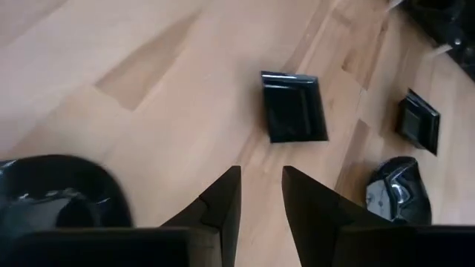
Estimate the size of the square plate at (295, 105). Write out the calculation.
Physical size ≈ 6.2 cm
Edges: (292, 74), (297, 141)
Size in pixels = √((297 − 292)² + (141 − 74)²) = 67 px
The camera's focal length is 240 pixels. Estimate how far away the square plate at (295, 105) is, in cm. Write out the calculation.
Depth = focal length × physical size / size in pixels = 240 × 6.2 / 67 = 22.2 cm
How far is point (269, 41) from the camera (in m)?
0.235
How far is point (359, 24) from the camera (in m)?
0.300
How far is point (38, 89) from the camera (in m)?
0.151
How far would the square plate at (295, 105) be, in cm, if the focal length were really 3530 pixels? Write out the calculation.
Depth = focal length × physical size / size in pixels = 3530 × 6.2 / 67 = 326.7 cm
